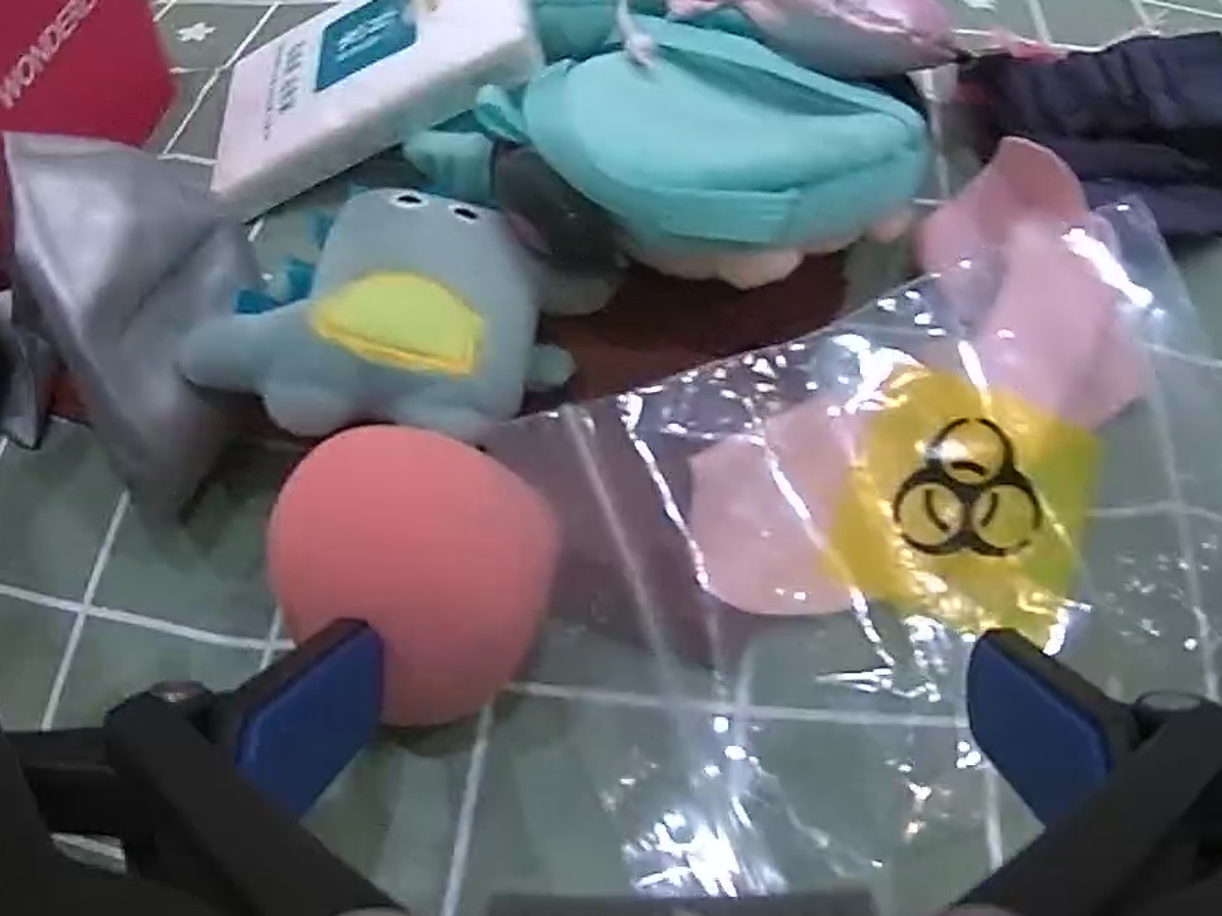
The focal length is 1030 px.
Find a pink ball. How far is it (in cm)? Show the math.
Location: (402, 528)
Edges: (301, 461), (521, 662)
Span in the image = √((521 - 301)² + (662 - 461)²) = 298 px
Physical span ≈ 4.9 cm
Distance from the camera = focal length · physical span / span in the image = 1030 · 4.9 / 298 = 16.9 cm
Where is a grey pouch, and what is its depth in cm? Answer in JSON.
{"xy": [128, 250], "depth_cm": 17.0}
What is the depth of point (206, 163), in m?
0.28
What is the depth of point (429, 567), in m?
0.15
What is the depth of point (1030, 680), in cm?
12.1
